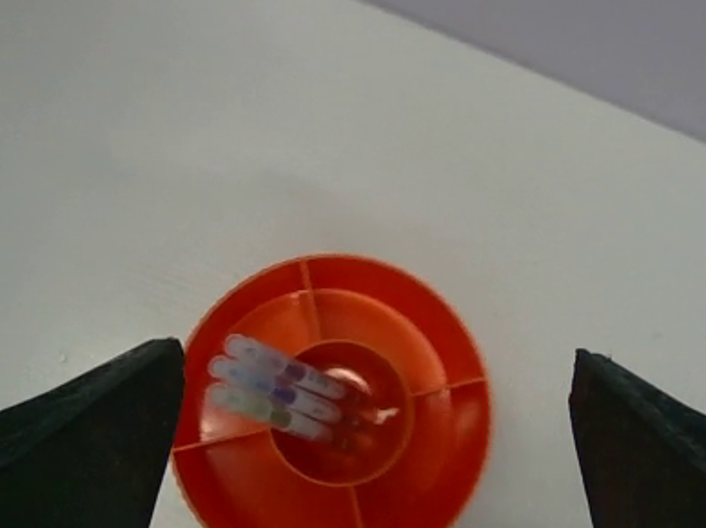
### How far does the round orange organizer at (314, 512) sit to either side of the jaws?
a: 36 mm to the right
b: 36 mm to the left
b

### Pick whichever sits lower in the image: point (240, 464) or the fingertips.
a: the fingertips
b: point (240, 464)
b

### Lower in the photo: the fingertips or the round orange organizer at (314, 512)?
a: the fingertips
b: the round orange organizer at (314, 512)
b

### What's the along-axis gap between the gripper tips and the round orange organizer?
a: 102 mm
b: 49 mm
b

